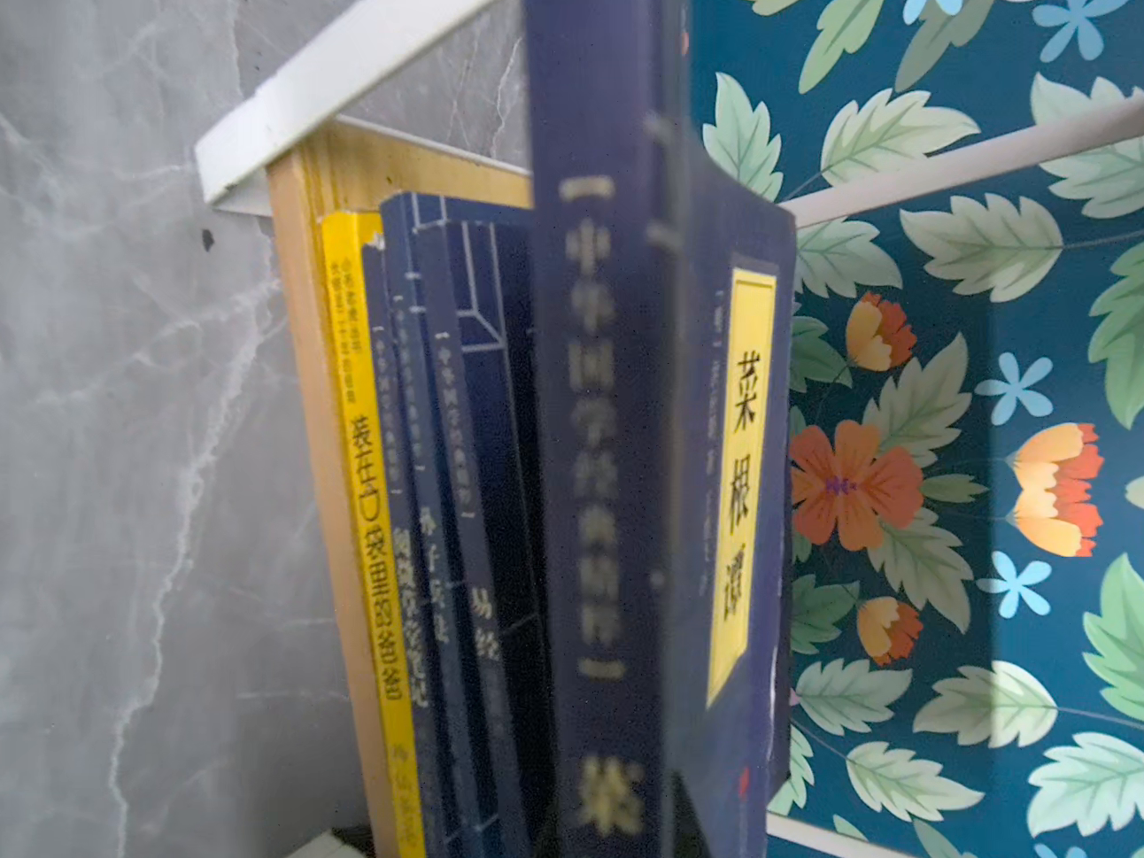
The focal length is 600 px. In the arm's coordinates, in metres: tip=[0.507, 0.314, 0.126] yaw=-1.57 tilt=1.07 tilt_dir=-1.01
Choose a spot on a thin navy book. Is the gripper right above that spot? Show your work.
Thin navy book: at (443, 827)
Where the gripper would land: (258, 680)
Gap right in the picture ≈ 0.009 m
Gap up in the picture ≈ -0.021 m
Picture right, in the arm's axes = (cos(yaw), sin(yaw)) = (cos(-1.57), sin(-1.57)) = (0.001, -1.000)
Picture up, in the arm's axes = (-sin(yaw), cos(yaw)) = (1.000, 0.001)
Move = gap right * picture right + gap up * picture up = 0.009 * (0.001, -1.000) + (-0.021) * (1.000, 0.001) = (-0.021, -0.009) m
Goal = tip + move = (0.507, 0.314) + (-0.021, -0.009) = (0.486, 0.305) m
Length of the move = sqrt((-0.021)^2 + (-0.009)^2) = 0.023 m
Lined up (within 0.02 m)? 0.023 >= 0.02, so no
